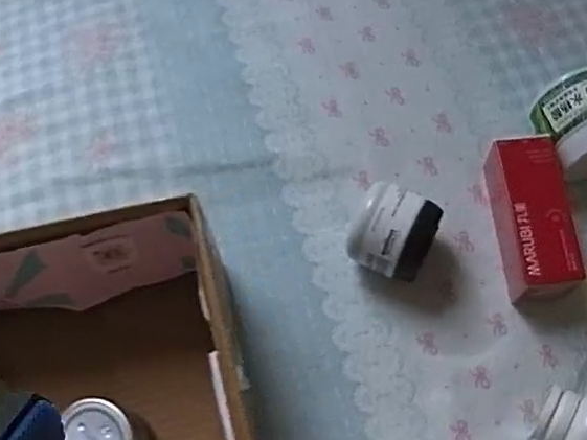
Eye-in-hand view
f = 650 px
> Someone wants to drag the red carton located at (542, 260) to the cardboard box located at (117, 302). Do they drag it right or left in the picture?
left
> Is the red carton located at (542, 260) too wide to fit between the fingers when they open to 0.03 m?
yes
